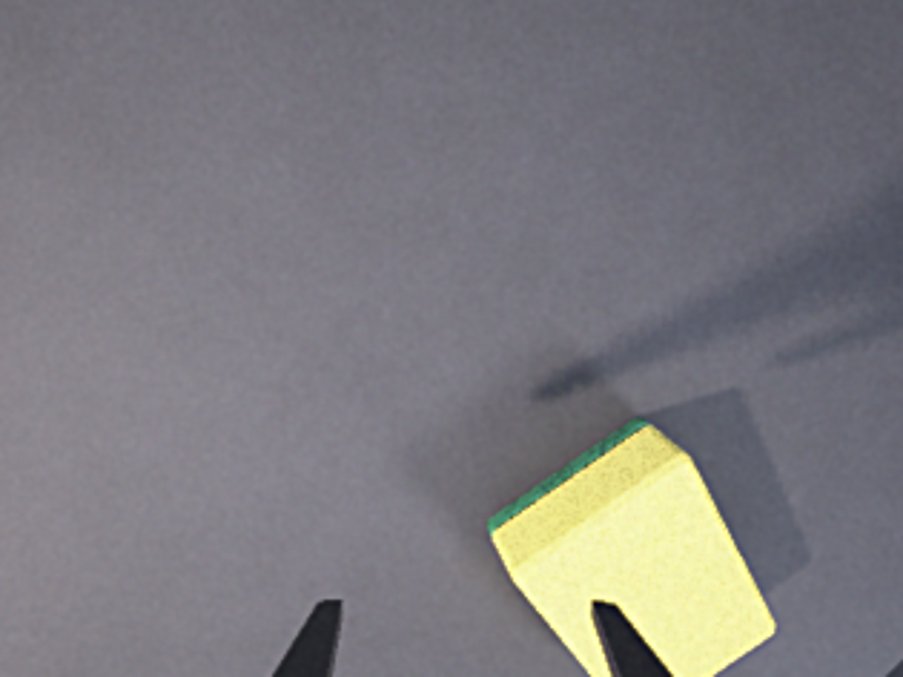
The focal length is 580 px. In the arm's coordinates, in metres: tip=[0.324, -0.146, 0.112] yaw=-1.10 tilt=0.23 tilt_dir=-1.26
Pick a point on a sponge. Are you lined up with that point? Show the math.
Sponge: at (634, 555)
Going straight down, the gripper lands at: (408, 455)
Gap right in the picture ≈ 0.072 m
Gap up in the picture ≈ -0.031 m
Picture right, in the arm's axes = (cos(yaw), sin(yaw)) = (cos(-1.10), sin(-1.10)) = (0.454, -0.891)
Picture up, in the arm's axes = (-sin(yaw), cos(yaw)) = (0.891, 0.454)
Move = gap right * picture right + gap up * picture up = 0.072 * (0.454, -0.891) + (-0.031) * (0.891, 0.454) = (0.005, -0.078) m
Goal = tip + move = (0.324, -0.146) + (0.005, -0.078) = (0.329, -0.224) m
Length of the move = sqrt(0.005^2 + (-0.078)^2) = 0.078 m
Lined up (within 0.02 m)? 0.078 >= 0.02, so no
